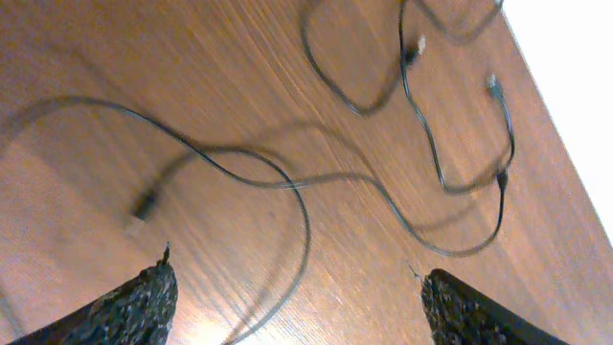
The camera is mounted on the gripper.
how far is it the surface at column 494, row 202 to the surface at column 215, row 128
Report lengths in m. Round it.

0.33 meters

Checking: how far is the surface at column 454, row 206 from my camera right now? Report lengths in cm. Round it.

35 centimeters

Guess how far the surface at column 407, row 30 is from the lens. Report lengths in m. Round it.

0.31 meters

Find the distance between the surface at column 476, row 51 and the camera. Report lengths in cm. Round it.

34 centimeters

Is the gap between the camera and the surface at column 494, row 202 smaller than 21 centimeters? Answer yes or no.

no

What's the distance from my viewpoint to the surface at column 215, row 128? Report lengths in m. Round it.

0.26 meters

